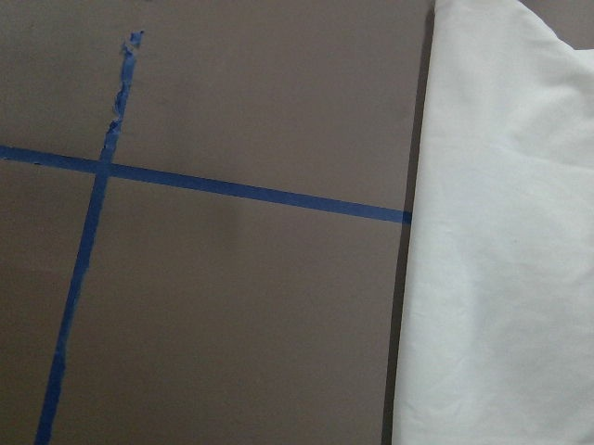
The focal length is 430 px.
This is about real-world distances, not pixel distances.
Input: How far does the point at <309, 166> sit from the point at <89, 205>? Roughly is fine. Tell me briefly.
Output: The distance is about 168 millimetres.
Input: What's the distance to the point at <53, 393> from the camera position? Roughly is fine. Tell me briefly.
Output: Maybe 298 millimetres.
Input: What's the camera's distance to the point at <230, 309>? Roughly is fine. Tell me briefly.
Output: It's roughly 318 millimetres from the lens.
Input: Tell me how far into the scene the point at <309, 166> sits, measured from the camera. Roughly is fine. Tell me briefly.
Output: It's roughly 339 millimetres from the lens.
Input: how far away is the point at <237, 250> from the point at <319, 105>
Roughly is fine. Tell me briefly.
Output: Straight line: 134 millimetres.
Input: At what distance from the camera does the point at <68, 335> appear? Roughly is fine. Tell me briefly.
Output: Looks like 305 millimetres.
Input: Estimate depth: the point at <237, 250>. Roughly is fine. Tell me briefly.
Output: Roughly 324 millimetres.
